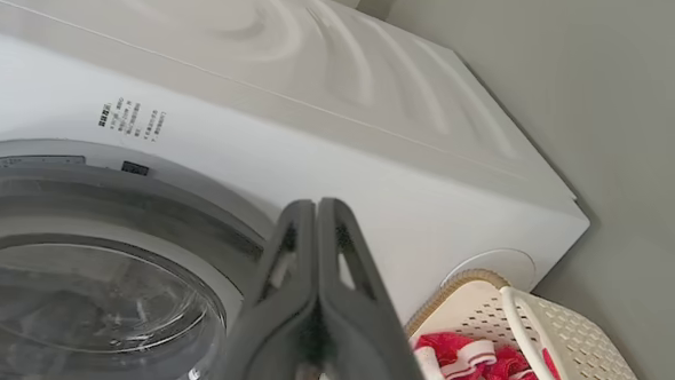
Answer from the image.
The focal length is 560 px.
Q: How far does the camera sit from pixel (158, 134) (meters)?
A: 0.448 m
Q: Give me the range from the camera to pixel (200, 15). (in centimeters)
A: 58.4 cm
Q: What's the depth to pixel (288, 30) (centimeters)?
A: 66.5 cm
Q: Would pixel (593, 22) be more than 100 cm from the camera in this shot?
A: No
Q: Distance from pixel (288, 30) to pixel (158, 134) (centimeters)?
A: 27.5 cm
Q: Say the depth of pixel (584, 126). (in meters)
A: 0.670 m
